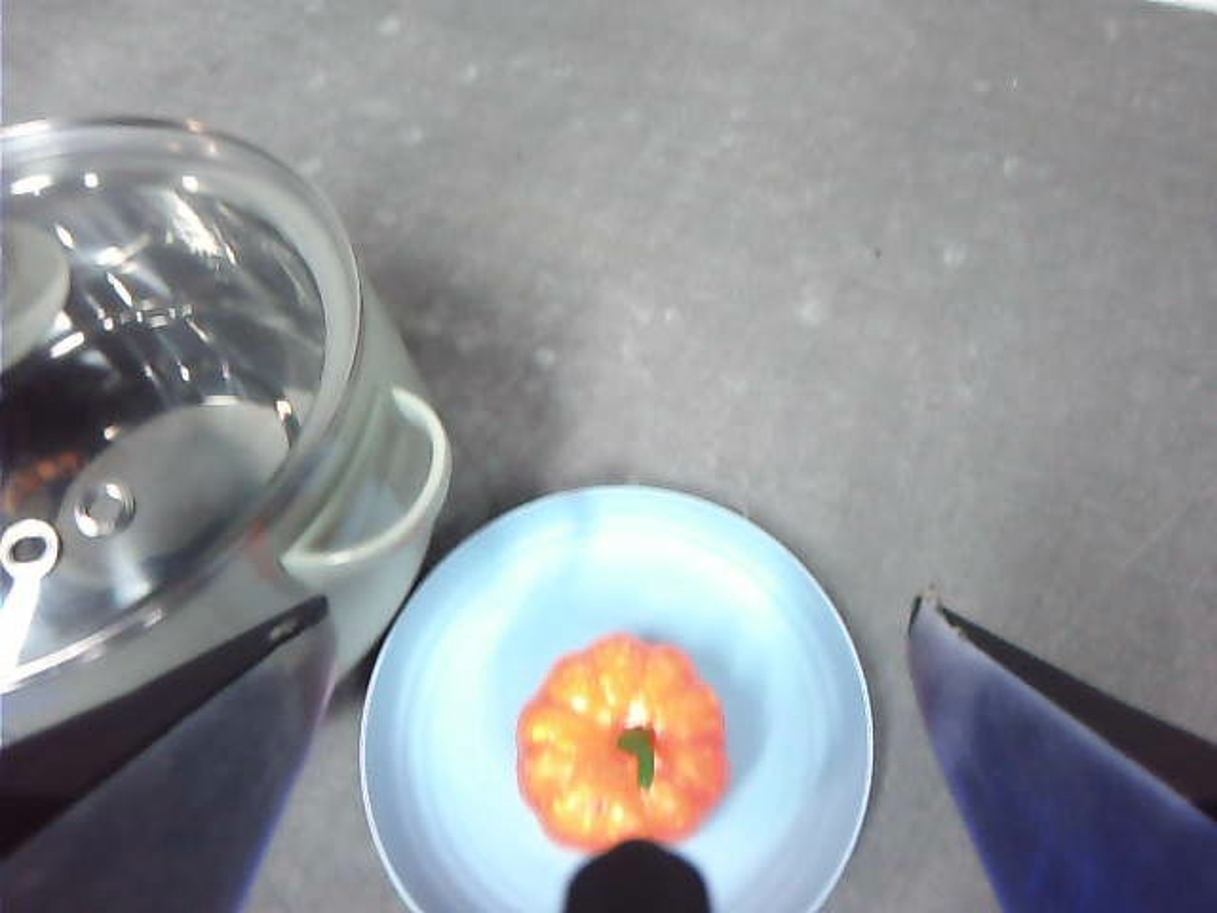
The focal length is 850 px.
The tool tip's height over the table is 23.9 cm.
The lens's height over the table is 36.9 cm.
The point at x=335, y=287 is 13.2 cm above the table.
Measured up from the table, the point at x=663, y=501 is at 2.3 cm.
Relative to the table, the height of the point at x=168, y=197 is 13.1 cm.
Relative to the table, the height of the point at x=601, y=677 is 5.8 cm.
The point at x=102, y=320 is 8.2 cm above the table.
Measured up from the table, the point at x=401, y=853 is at 2.0 cm.
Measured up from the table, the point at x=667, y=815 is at 5.4 cm.
